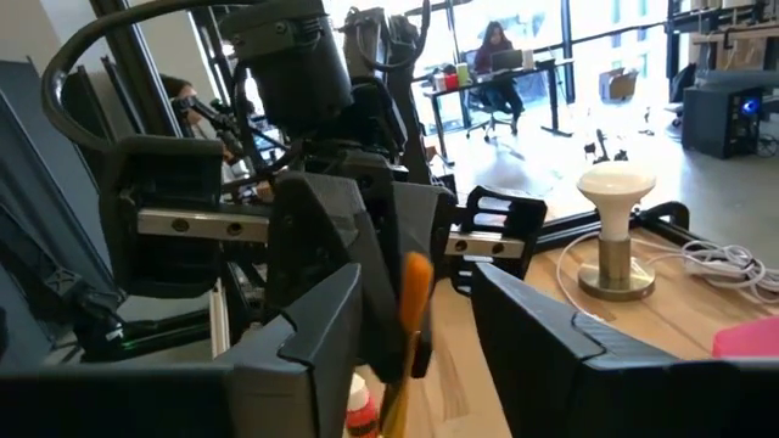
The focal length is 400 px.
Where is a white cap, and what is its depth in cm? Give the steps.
Position in the image: (363, 397)
Endpoints: (356, 409), (362, 377)
Size in pixels = √((362 - 356)² + (409 - 377)²) = 33 px
Actual size ≈ 2.9 cm
Depth = focal length × actual size / size in pixels = 400 × 2.9 / 33 = 35.2 cm
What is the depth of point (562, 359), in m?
0.066
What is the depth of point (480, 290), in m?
0.107
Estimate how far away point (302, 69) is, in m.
0.218
